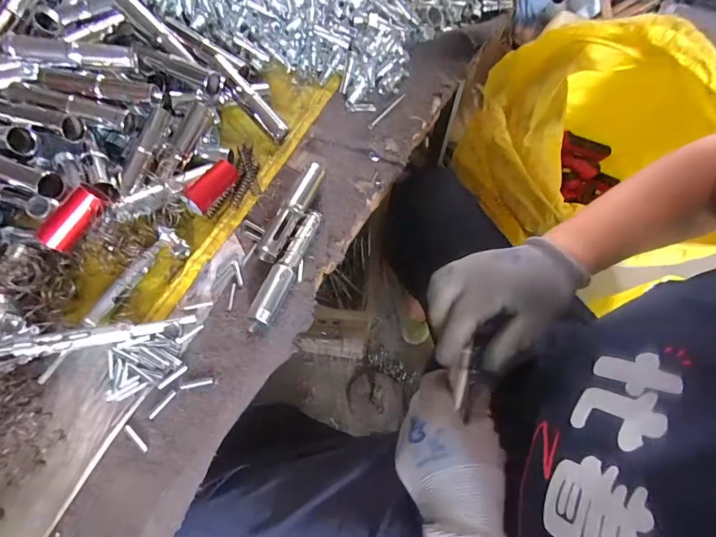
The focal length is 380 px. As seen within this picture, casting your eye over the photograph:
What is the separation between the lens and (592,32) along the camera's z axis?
0.57 metres

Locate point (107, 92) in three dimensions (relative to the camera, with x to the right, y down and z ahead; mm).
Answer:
(-287, -201, 439)

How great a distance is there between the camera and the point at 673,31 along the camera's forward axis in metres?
0.50

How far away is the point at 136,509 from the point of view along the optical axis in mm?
301

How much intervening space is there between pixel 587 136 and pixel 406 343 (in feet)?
2.08

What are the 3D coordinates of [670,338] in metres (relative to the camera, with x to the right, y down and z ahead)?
(0.188, 0.042, 0.230)

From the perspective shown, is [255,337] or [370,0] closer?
[255,337]

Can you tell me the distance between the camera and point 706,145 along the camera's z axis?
0.34 meters

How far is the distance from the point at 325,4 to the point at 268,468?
0.62 meters

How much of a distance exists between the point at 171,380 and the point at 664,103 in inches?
38.49

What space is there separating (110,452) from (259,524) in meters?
0.16

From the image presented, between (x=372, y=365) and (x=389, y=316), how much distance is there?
5.10 inches

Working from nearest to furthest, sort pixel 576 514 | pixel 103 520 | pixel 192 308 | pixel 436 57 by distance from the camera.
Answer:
pixel 576 514, pixel 103 520, pixel 192 308, pixel 436 57

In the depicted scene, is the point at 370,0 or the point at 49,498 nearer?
the point at 49,498

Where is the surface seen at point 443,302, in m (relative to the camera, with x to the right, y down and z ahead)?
(0.071, 0.028, 0.322)

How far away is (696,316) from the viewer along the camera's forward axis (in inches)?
8.90

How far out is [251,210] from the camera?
0.45m

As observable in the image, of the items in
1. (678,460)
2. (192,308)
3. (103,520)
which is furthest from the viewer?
(192,308)

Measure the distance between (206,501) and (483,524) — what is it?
276 millimetres

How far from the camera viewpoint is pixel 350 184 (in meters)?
0.47

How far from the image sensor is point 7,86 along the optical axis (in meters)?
0.43

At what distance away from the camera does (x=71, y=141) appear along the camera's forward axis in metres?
0.41

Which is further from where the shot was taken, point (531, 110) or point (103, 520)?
point (531, 110)
